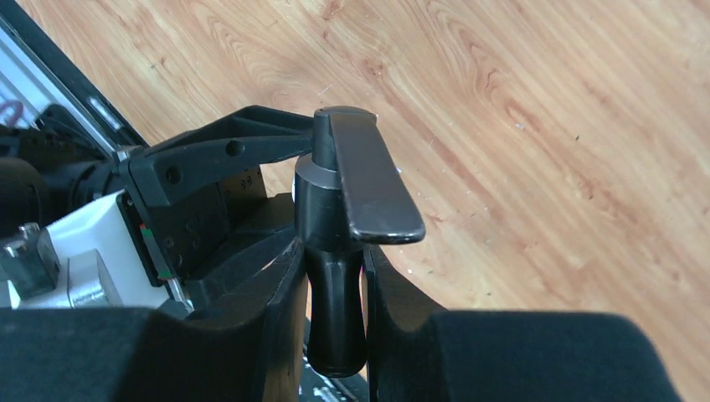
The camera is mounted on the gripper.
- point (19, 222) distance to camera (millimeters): 168
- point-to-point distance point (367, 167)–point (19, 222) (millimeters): 178
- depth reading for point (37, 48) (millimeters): 462
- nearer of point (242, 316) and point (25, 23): point (242, 316)
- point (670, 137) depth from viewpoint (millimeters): 417
